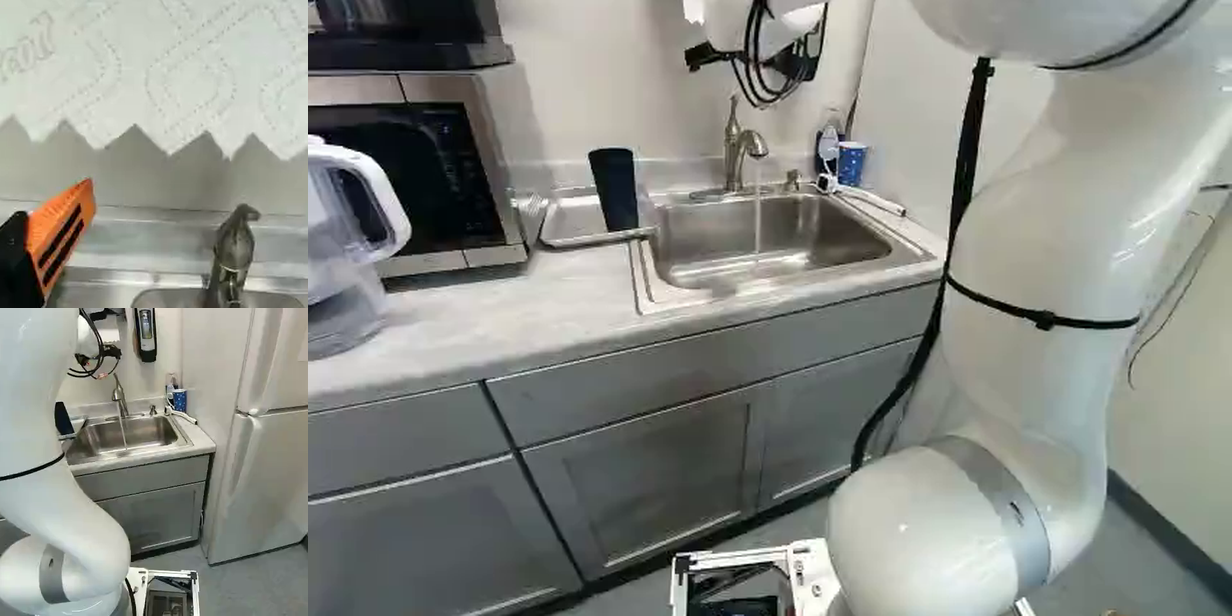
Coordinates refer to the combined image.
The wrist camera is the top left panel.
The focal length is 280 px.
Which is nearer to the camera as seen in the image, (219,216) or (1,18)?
(1,18)

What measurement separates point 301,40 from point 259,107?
27mm

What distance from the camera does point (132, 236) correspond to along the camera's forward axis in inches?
18.96

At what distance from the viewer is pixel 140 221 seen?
1.515 feet

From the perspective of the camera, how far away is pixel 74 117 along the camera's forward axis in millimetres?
102

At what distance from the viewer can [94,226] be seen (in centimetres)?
47.7

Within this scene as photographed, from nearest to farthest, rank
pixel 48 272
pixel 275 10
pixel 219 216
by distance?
pixel 275 10, pixel 48 272, pixel 219 216

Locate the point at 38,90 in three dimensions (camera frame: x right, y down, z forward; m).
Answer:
(-0.039, -0.022, 0.102)

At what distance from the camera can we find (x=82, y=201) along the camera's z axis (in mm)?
179

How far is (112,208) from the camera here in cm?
47.7

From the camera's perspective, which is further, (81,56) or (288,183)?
(288,183)

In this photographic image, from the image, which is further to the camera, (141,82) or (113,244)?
(113,244)

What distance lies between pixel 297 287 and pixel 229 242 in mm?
236

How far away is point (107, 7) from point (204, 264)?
0.476m

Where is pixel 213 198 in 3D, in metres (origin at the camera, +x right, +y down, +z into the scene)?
(0.093, 0.070, 0.441)

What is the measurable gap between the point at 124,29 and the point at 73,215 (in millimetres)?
111

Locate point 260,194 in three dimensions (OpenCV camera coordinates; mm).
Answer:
(165, 63, 422)

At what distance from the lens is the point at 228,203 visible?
17.51 inches

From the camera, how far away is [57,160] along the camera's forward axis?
1.398ft

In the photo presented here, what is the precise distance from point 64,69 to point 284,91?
7.7cm

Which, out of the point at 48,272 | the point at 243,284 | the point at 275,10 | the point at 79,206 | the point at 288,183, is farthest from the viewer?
the point at 288,183

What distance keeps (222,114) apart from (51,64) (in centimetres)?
6.2

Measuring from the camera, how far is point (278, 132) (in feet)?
0.309
